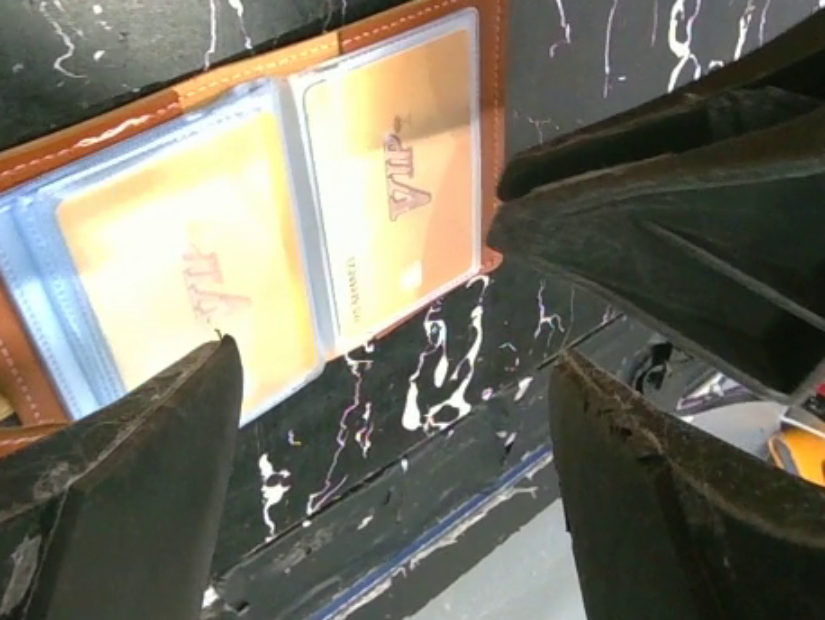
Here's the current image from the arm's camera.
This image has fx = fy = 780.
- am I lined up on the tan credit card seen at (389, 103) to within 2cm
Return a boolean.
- true
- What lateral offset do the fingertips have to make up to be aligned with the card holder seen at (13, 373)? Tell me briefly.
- Close to 8.4cm to the left.
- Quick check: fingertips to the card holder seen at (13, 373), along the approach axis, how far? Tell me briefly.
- The card holder seen at (13, 373): 0.8cm.
